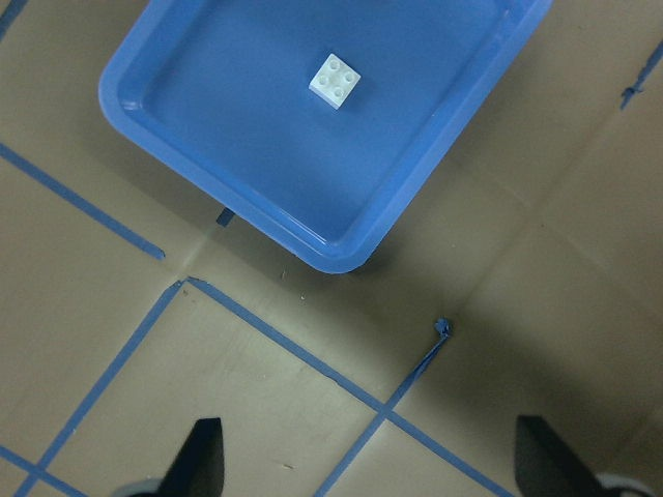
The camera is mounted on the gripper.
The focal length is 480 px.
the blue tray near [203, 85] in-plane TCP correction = left: 5.1 in; up: 6.8 in
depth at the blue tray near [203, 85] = 16.6 in
